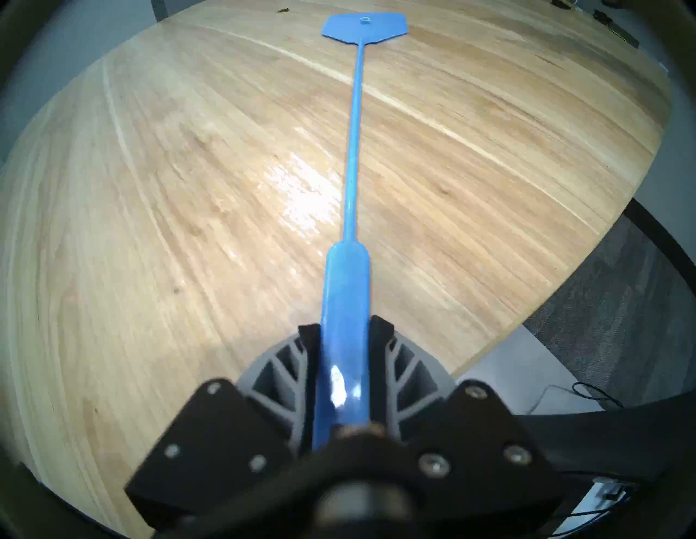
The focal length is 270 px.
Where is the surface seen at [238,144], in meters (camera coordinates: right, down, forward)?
(-0.080, -0.092, 0.189)

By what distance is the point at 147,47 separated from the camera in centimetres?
38.4

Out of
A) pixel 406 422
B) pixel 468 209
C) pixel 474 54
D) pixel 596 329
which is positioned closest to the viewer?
pixel 406 422

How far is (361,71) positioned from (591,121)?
8.38 inches

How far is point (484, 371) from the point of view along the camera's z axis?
0.71 meters

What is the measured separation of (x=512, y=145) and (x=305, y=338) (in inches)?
7.33

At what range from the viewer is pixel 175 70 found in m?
0.28

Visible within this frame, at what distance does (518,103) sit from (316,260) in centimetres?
21.8

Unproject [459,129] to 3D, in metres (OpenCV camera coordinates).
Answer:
(0.082, -0.100, 0.180)

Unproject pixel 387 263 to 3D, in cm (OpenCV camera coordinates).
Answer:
(2.1, -0.2, 13.4)

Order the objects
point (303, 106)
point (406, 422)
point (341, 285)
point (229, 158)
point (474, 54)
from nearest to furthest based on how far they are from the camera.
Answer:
point (406, 422)
point (341, 285)
point (229, 158)
point (303, 106)
point (474, 54)

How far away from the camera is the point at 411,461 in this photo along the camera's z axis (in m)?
0.05

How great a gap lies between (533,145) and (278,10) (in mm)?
475

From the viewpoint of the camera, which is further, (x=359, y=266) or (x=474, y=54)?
(x=474, y=54)

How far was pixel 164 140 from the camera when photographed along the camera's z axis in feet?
0.67

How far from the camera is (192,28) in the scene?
15.51 inches

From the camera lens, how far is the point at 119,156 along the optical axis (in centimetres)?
20.3

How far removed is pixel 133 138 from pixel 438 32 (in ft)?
1.18

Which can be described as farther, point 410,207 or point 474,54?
point 474,54

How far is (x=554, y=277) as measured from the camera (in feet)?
0.41

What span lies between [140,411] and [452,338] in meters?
0.15

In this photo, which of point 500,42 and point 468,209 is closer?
point 468,209

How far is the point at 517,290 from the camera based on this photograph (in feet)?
0.40
